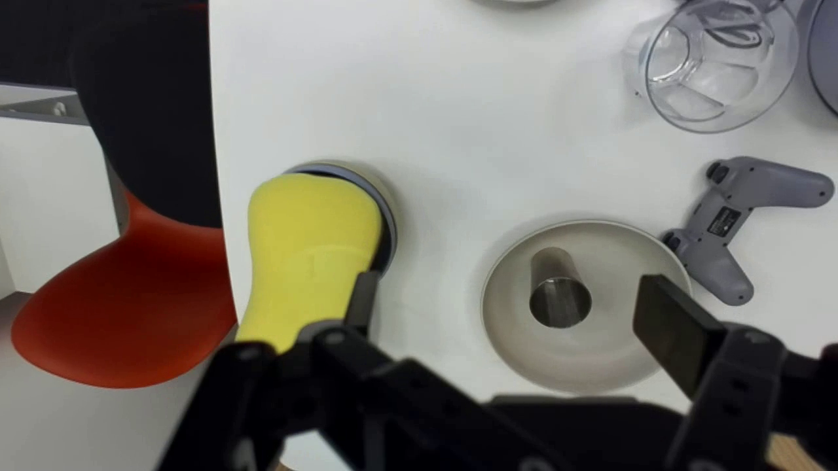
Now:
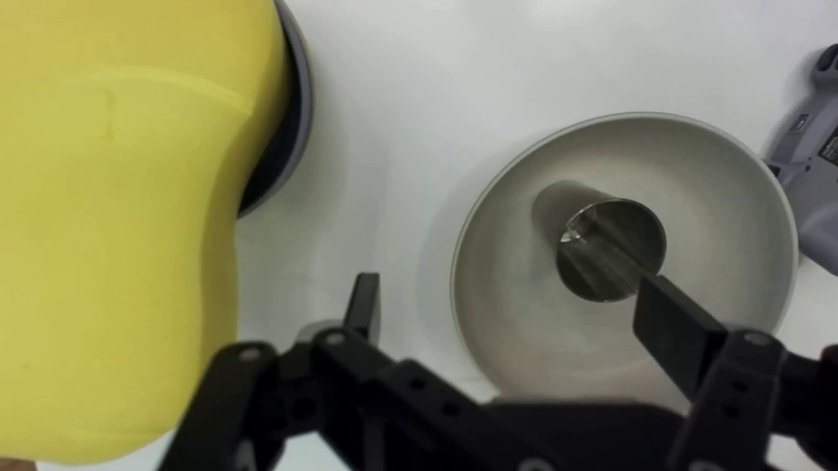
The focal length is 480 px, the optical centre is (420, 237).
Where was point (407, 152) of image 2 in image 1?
[453, 234]
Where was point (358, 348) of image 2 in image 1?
on the gripper
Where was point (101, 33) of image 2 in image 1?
[308, 234]
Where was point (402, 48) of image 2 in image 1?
[445, 178]
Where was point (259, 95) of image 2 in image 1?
[373, 247]
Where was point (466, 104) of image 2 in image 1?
[485, 206]
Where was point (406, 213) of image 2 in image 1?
[455, 267]
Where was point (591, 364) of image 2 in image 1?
[578, 353]
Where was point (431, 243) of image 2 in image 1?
[472, 284]
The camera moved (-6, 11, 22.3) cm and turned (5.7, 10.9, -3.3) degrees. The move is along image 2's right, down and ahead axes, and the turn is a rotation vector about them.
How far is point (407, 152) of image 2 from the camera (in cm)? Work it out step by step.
In image 1: (453, 234)
Lens distortion: small
Without the rotation = (453, 234) rotated by (-5.7, -10.9, 3.3) degrees = (360, 281)
Shift in y = 281 - 152 = 129 px
Pixels from centre = 281 - 237 = 44 px
Depth = (focal length · move down - pixels from centre · move ahead) / shift = (480 · 11 - 44 · 22.3) / 129 = (5280 - 981.2) / 129 = 4298.8 / 129 = 33.3 cm
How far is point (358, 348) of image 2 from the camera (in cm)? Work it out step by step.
In image 1: it moves with the camera, so can't triangulate
Depth by eye ≈ 11.2 cm
